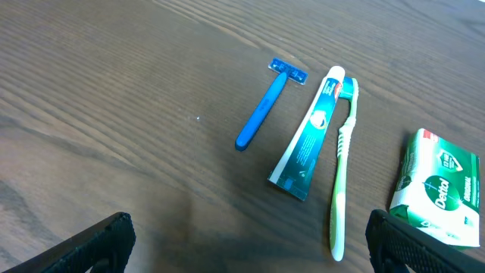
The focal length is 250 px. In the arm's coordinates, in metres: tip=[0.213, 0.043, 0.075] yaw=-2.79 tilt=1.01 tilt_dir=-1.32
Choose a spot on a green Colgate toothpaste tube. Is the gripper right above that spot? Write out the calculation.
Green Colgate toothpaste tube: at (290, 175)
Where the gripper would land: (220, 251)
Offset right in the picture ≈ 0.051 m
Offset up in the picture ≈ 0.056 m
Picture right, in the arm's axes = (cos(yaw), sin(yaw)) = (cos(-2.79), sin(-2.79)) = (-0.939, -0.344)
Picture up, in the arm's axes = (-sin(yaw), cos(yaw)) = (0.344, -0.939)
Move = offset right × picture right + offset up × picture up = 0.051 × (-0.939, -0.344) + 0.056 × (0.344, -0.939) = (-0.029, -0.070) m
Goal = tip + move = (0.213, 0.043) + (-0.029, -0.070) = (0.184, -0.027) m
Distance to move = √((-0.029)² + (-0.070)²) = 0.076 m
Lined up (within 0.02 m)? 0.076 ≥ 0.02, so no
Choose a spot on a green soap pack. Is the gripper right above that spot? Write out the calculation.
Green soap pack: at (435, 203)
Where the gripper would land: (220, 251)
Offset right in the picture ≈ 0.156 m
Offset up in the picture ≈ 0.032 m
Picture right, in the arm's axes = (cos(yaw), sin(yaw)) = (cos(-2.79), sin(-2.79)) = (-0.939, -0.344)
Picture up, in the arm's axes = (-sin(yaw), cos(yaw)) = (0.344, -0.939)
Move = offset right × picture right + offset up × picture up = 0.156 × (-0.939, -0.344) + 0.032 × (0.344, -0.939) = (-0.135, -0.084) m
Goal = tip + move = (0.213, 0.043) + (-0.135, -0.084) = (0.078, -0.041) m
Distance to move = √((-0.135)² + (-0.084)²) = 0.159 m
Lined up (within 0.02 m)? 0.159 ≥ 0.02, so no
